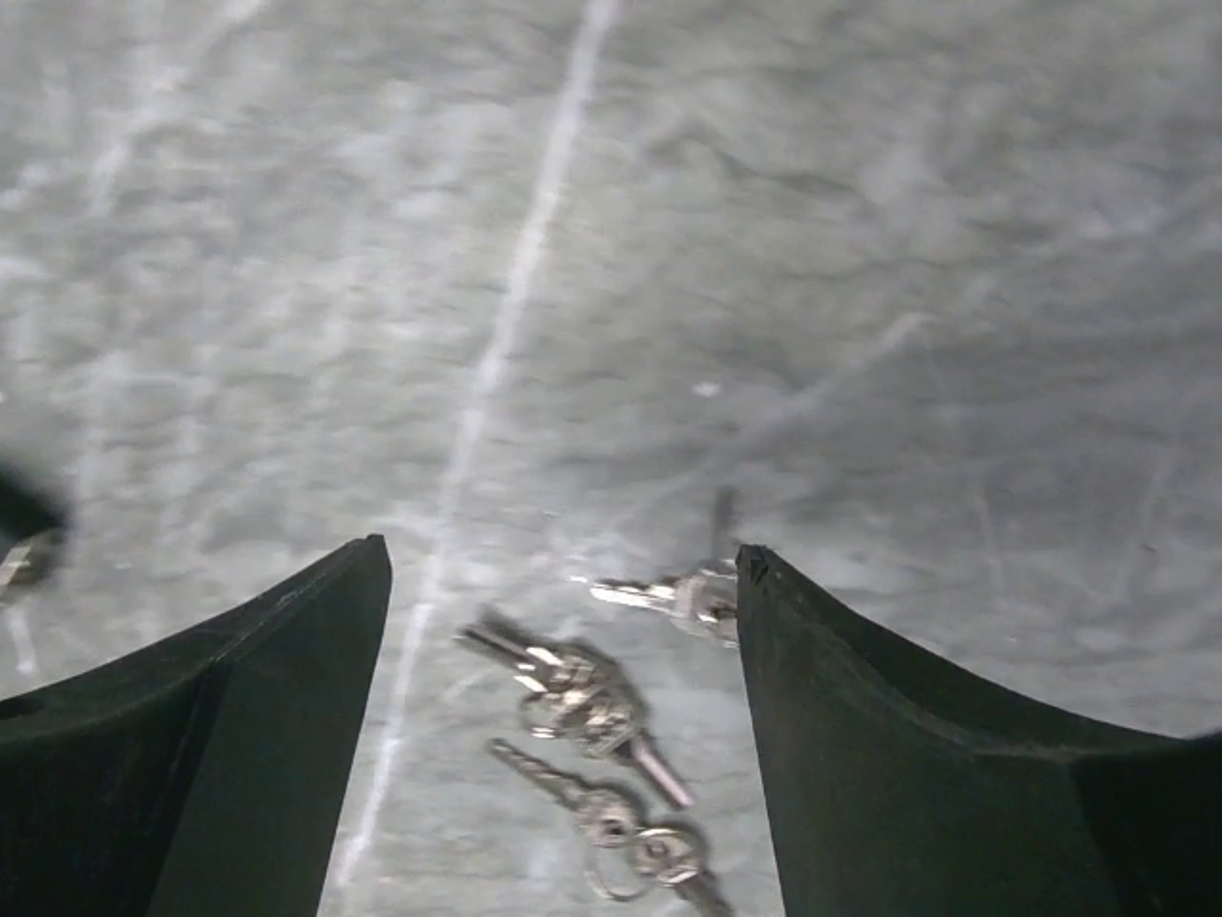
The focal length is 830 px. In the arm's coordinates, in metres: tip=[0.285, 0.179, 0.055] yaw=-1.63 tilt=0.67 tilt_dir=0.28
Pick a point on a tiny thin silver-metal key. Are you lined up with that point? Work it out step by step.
Tiny thin silver-metal key: pixel (694, 597)
Where the gripper would land if lowered vertically: (618, 484)
Offset right in the picture ~ 0.019 m
Offset up in the picture ~ -0.027 m
Picture right, in the arm's axes = (cos(yaw), sin(yaw)) = (cos(-1.63), sin(-1.63)) = (-0.059, -0.998)
Picture up, in the arm's axes = (-sin(yaw), cos(yaw)) = (0.998, -0.059)
Move = offset right * picture right + offset up * picture up = 0.019 * (-0.059, -0.998) + (-0.027) * (0.998, -0.059) = (-0.028, -0.017) m
Target = tip + move = (0.285, 0.179) + (-0.028, -0.017) = (0.257, 0.162) m
Length of the move = sqrt((-0.028)**2 + (-0.017)**2) = 0.033 m
Lined up (within 0.02 m)? 0.033 >= 0.02, so no
